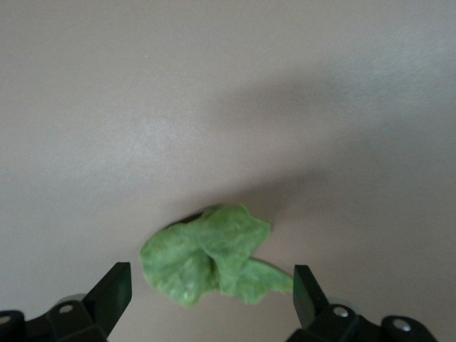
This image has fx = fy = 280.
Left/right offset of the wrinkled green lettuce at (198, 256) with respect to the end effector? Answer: Just about 1.6 cm to the left.
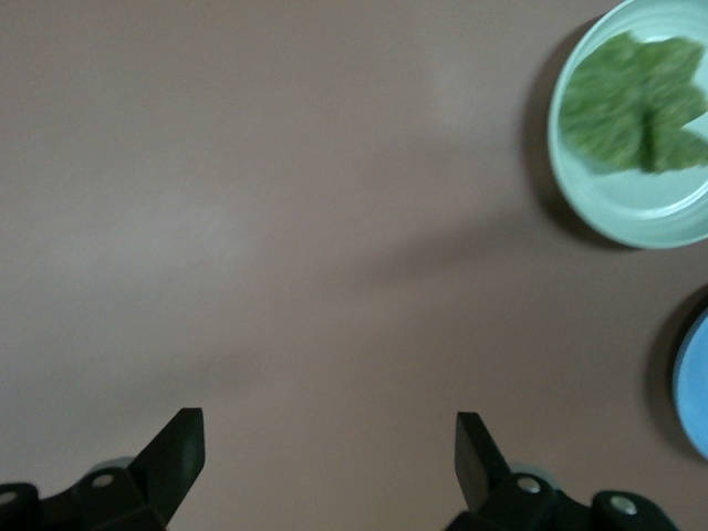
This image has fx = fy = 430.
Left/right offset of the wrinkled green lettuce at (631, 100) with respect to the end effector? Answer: Just about 22.3 cm to the right.
